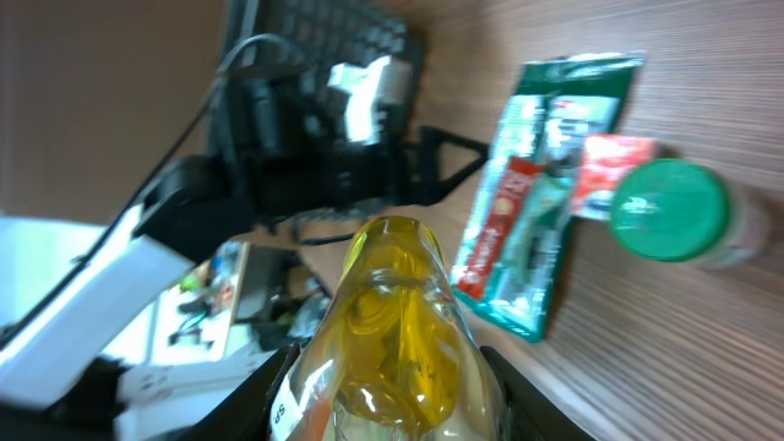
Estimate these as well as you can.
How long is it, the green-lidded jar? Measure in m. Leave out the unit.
0.104
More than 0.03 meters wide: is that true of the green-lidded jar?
yes
